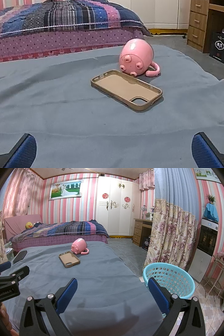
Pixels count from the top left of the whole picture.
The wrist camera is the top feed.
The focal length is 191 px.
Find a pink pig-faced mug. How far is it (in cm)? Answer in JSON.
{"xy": [138, 62], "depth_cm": 42.5}
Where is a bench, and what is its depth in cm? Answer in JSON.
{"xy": [82, 163], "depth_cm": 23.0}
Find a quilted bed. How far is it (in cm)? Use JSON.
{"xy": [33, 25], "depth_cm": 119.6}
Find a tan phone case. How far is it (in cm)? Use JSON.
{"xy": [127, 94], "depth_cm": 37.7}
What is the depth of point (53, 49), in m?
1.266
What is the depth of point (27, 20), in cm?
122.0
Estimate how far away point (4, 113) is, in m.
0.318
